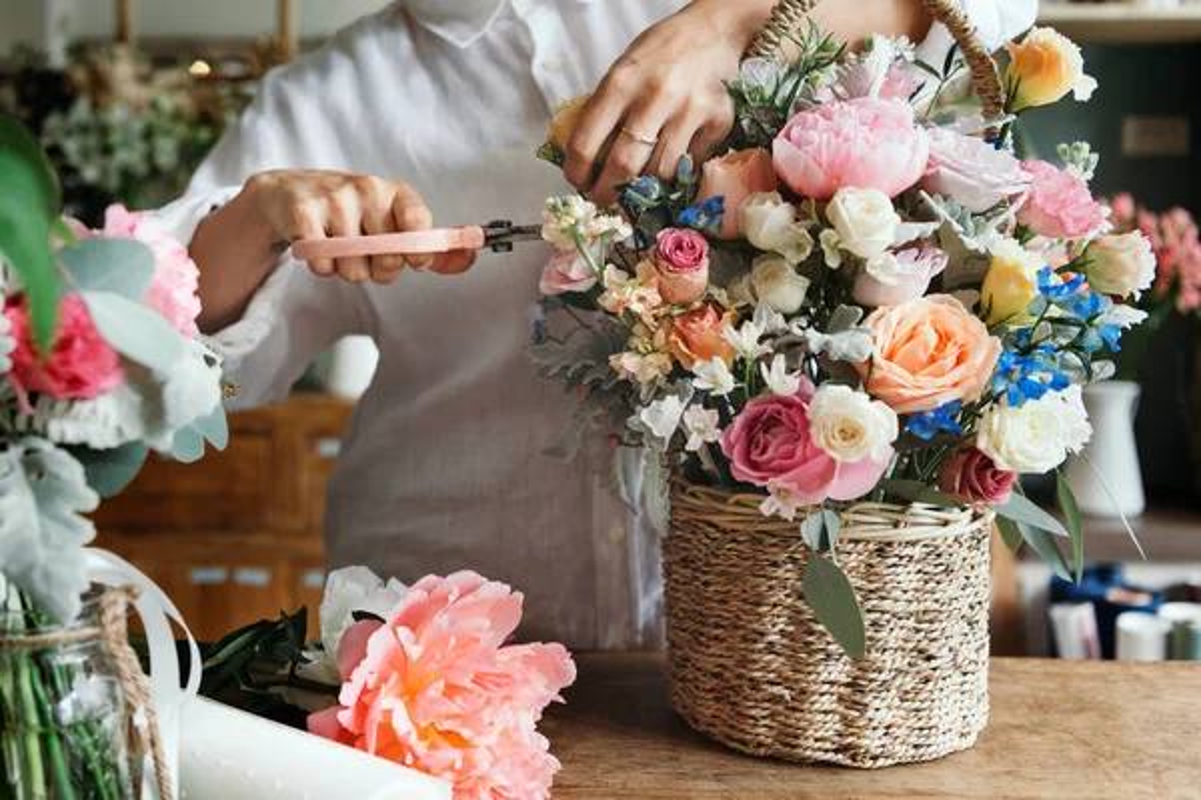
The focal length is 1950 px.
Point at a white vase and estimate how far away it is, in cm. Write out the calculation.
Position in the image: (1109, 453)
Edge pixels: (1107, 517), (1113, 381)
Span in pixels = sqrt((1113 - 1107)^2 + (517 - 381)^2) = 136 px
Real span ≈ 15.8 cm
Distance from the camera = focal length * real span / span in pixels = 1950 * 15.8 / 136 = 226.5 cm
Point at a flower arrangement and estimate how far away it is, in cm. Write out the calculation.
Position in the image: (849, 297)
Edge pixels: (531, 357), (1143, 243)
Span in pixels = sqrt((1143 - 531)^2 + (357 - 243)^2) = 623 px
Real span ≈ 33.1 cm
Distance from the camera = focal length * real span / span in pixels = 1950 * 33.1 / 623 = 103.6 cm
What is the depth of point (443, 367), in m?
1.398
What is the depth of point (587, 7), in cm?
133.1
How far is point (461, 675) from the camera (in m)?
0.993
